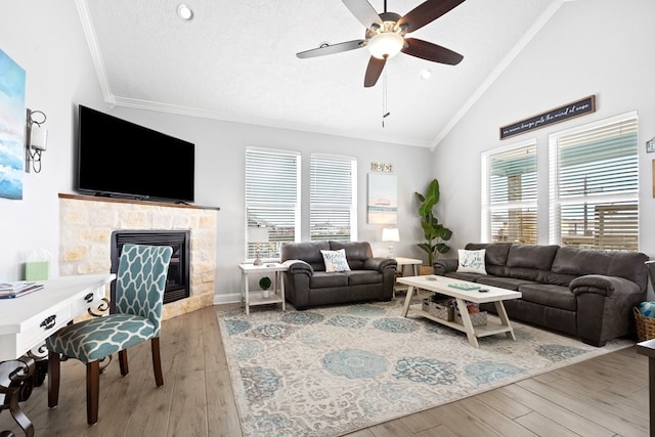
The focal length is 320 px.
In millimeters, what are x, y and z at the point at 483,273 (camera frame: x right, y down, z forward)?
(2278, 807, 4609)

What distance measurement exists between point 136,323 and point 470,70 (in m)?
5.27

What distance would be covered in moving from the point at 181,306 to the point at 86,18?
3351 millimetres

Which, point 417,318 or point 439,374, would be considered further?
point 417,318

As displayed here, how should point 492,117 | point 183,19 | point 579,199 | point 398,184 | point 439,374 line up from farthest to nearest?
point 398,184
point 492,117
point 579,199
point 183,19
point 439,374

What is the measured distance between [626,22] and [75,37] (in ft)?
19.3

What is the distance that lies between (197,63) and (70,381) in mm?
3563

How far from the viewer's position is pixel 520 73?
4719 millimetres

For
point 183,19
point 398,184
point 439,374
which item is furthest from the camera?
point 398,184

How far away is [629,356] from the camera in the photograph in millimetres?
2779

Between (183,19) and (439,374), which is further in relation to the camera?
(183,19)

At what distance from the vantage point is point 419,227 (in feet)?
20.7

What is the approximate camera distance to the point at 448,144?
20.0 feet

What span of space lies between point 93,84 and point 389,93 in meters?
3.94

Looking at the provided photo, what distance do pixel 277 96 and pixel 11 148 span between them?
3.26m

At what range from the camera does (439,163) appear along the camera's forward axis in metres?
6.34

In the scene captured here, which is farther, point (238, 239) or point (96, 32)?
point (238, 239)

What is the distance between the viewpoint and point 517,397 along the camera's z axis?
2.12 meters

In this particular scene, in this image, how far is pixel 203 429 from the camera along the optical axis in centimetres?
178

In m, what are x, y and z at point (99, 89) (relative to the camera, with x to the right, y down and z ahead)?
(-2.82, -1.60, 3.91)

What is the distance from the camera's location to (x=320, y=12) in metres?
3.50

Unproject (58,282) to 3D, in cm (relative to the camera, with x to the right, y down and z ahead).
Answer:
(-172, 41, 202)

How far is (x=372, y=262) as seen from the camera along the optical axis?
5070 millimetres
